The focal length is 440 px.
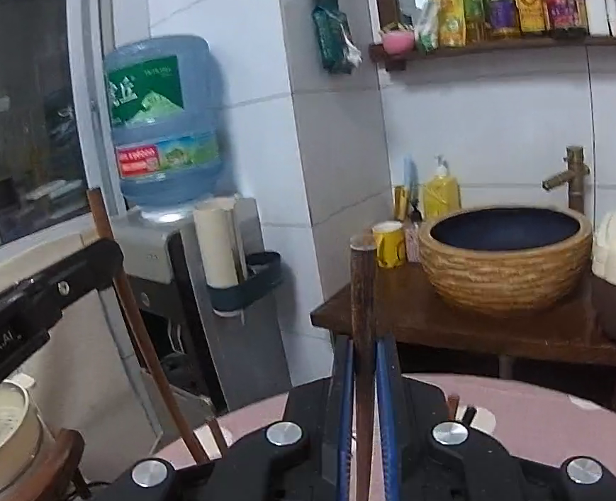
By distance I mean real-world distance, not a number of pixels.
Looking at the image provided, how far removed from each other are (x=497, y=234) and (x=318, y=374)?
595 mm

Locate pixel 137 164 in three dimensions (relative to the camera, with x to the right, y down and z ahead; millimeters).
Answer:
(-381, -185, 898)

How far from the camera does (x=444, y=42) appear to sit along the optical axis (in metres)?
0.952

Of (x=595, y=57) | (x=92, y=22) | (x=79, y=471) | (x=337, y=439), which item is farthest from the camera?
(x=92, y=22)

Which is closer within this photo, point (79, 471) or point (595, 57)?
point (79, 471)

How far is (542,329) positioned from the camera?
2.324 ft

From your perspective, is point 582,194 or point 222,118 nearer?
point 582,194

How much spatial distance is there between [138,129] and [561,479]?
95.8 centimetres

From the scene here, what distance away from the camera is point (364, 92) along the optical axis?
1.126 m

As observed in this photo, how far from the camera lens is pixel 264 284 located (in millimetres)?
965

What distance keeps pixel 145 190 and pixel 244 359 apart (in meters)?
0.471

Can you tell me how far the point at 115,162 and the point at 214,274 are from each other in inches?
19.91

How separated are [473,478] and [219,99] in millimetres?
1074

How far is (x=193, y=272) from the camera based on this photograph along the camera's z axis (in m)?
0.913

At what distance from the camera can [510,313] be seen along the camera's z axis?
0.765 metres

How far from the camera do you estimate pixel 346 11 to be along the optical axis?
1.035m

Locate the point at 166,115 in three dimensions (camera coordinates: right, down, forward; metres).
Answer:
(-0.309, -0.284, 0.869)

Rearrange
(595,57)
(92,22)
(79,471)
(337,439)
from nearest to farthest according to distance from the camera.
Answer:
1. (337,439)
2. (79,471)
3. (595,57)
4. (92,22)

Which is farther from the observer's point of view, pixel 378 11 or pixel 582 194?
pixel 378 11

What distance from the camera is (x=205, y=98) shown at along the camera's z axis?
3.079 ft

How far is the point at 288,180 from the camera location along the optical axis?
0.981m

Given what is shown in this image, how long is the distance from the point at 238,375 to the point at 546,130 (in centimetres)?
99.3

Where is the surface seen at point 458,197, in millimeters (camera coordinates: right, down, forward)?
(409, -145, 1136)
